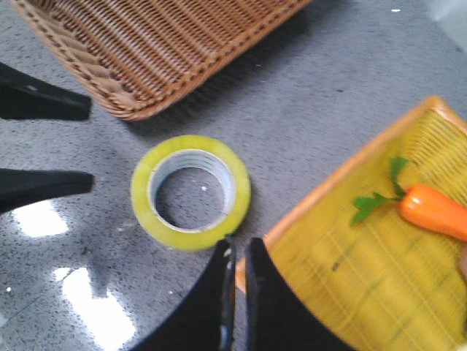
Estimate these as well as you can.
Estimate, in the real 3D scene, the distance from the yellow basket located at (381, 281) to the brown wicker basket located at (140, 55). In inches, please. ~14.0 in
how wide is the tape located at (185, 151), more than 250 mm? no
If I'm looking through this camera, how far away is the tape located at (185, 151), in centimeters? ~34.9 cm
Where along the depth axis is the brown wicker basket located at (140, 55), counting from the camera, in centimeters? ~40.7 cm
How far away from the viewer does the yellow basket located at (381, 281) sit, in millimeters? ~368 mm
